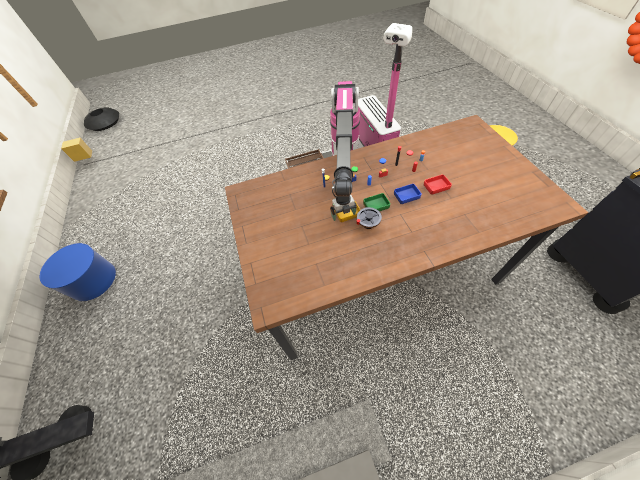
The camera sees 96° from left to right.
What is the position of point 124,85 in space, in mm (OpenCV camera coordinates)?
(-2876, -2273, 4251)

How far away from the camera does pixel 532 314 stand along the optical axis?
2002 mm

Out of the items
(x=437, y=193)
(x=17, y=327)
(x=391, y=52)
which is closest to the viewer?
(x=437, y=193)

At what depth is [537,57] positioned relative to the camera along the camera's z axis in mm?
3161

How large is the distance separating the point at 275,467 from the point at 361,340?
866mm

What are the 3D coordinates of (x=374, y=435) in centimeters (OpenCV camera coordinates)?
(30.4, 109.1, 161.3)

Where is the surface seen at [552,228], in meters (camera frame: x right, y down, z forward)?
(1.159, -0.057, 1.440)

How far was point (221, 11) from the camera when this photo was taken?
5.492 metres

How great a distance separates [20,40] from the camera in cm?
308.7

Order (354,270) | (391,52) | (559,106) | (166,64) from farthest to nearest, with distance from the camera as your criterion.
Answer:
(166,64) → (391,52) → (559,106) → (354,270)

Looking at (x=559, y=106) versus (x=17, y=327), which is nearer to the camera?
(x=17, y=327)

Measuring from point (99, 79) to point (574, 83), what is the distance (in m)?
6.174

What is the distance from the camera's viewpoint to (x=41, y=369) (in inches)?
80.33

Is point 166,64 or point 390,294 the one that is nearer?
point 390,294

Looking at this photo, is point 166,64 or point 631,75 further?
point 166,64

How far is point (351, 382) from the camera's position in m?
1.850

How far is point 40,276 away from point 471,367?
310.5cm

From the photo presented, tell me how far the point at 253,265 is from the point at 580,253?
2.145 m

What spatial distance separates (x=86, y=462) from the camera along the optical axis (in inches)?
67.59

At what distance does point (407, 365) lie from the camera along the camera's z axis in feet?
6.172

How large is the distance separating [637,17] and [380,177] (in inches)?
99.23

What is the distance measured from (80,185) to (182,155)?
1094 millimetres

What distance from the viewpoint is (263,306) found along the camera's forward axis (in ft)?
4.193
